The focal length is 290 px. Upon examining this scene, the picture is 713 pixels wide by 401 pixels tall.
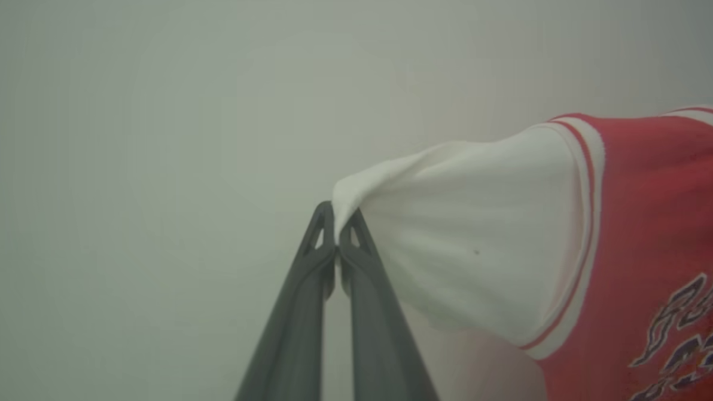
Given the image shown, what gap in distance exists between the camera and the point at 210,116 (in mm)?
300

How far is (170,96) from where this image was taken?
0.940 ft

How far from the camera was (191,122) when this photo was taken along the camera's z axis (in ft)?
0.970

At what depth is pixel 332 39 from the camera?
1.100ft

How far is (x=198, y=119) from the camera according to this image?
0.297 metres

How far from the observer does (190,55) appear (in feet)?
0.935

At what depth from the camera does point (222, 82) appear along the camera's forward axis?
11.63 inches
